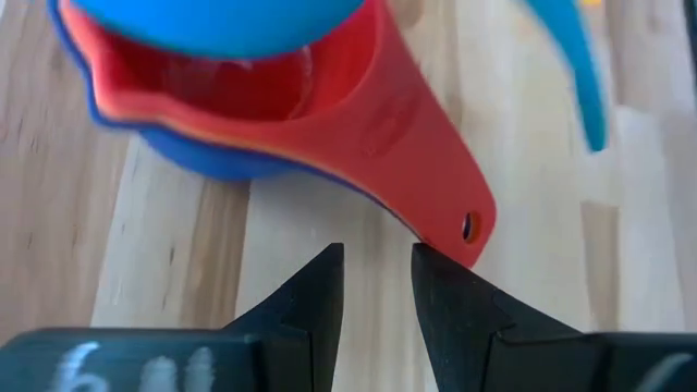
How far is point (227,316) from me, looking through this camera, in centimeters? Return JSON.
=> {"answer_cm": 12.5}
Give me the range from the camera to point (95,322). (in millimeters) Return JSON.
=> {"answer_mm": 111}
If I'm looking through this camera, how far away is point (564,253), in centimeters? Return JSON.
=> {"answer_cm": 18.9}
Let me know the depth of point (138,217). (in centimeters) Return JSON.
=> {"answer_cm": 12.1}
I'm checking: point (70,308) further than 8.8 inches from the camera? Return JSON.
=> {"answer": false}
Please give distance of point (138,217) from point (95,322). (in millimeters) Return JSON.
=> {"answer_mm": 36}
